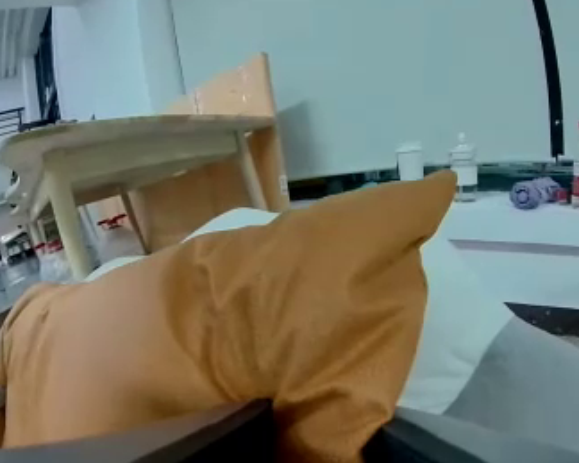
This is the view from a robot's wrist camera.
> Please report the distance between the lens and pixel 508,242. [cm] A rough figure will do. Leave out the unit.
61
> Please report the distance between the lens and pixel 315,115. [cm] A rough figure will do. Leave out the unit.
111
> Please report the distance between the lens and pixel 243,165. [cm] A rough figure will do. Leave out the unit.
94
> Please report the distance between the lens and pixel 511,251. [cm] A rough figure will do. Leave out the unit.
61
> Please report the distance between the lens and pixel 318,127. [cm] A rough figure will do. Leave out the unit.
111
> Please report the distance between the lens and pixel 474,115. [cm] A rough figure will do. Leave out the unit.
75
